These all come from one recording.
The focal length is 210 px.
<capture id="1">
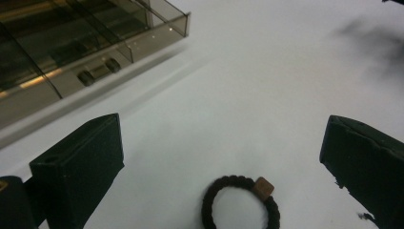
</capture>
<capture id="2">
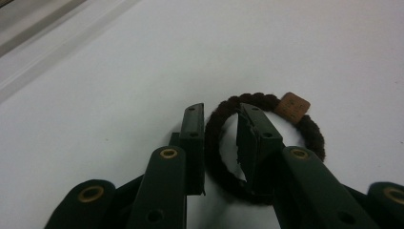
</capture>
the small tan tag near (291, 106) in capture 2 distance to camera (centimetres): 11
